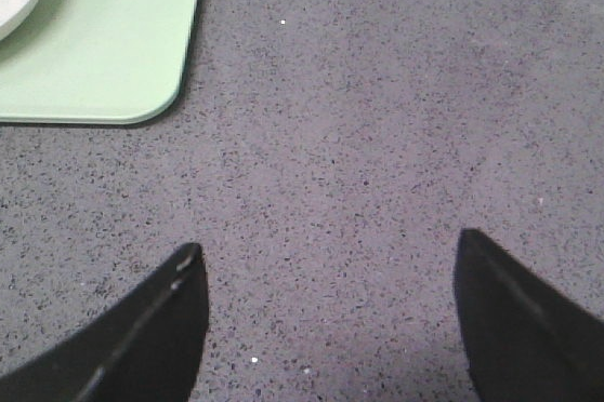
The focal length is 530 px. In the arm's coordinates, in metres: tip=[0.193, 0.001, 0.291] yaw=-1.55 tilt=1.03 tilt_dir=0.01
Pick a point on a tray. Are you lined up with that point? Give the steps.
Tray: at (96, 55)
Going straight down, the gripper lands: below the picture
Gap right in the picture ≈ -0.174 m
Gap up in the picture ≈ 0.250 m
Picture right, in the arm's axes = (cos(yaw), sin(yaw)) = (cos(-1.55), sin(-1.55)) = (0.021, -1.000)
Picture up, in the arm's axes = (-sin(yaw), cos(yaw)) = (1.000, 0.021)
Move = gap right * picture right + gap up * picture up = -0.174 * (0.021, -1.000) + 0.250 * (1.000, 0.021) = (0.246, 0.179) m
Target = tip + move = (0.193, 0.001) + (0.246, 0.179) = (0.439, 0.180) m
Length of the move = sqrt(0.246^2 + 0.179^2) = 0.304 m
Lined up (within 0.02 m)? 0.304 >= 0.02, so no
